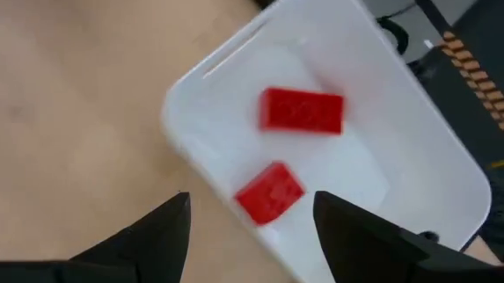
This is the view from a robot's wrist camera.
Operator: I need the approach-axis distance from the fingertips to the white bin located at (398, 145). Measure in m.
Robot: 0.106 m or so.
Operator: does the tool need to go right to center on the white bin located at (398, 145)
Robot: yes
